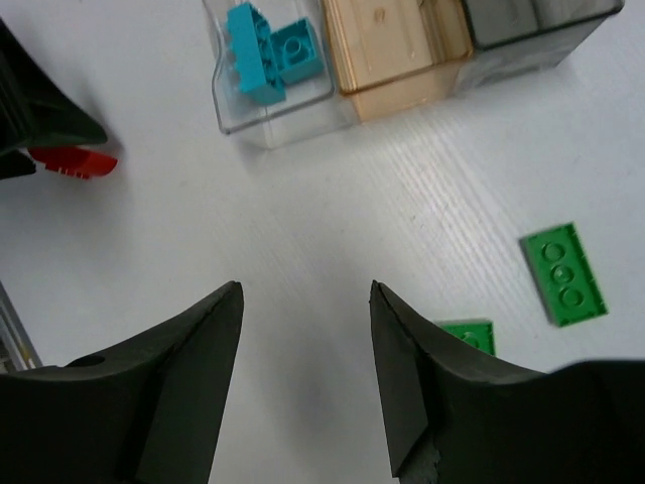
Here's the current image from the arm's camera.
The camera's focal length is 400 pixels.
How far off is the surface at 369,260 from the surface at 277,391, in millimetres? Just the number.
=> 125
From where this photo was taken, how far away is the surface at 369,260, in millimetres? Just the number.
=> 296
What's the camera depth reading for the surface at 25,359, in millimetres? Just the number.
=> 358
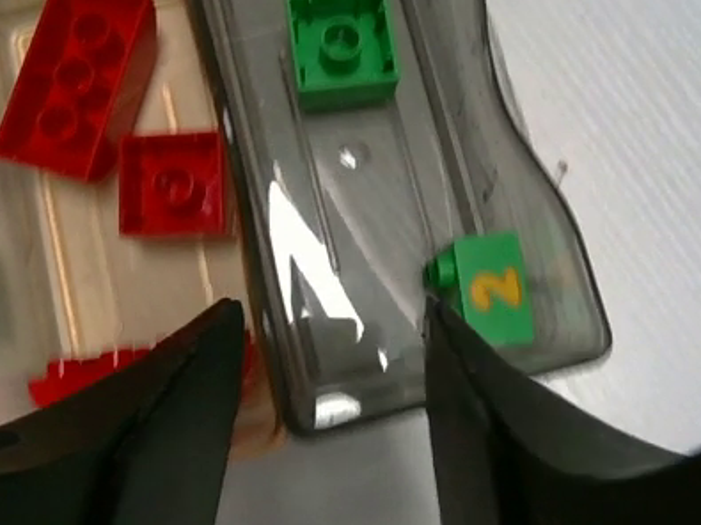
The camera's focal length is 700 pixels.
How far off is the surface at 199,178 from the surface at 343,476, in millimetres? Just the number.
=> 105
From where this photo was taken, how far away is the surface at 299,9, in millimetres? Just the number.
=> 221
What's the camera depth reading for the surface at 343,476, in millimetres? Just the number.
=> 225
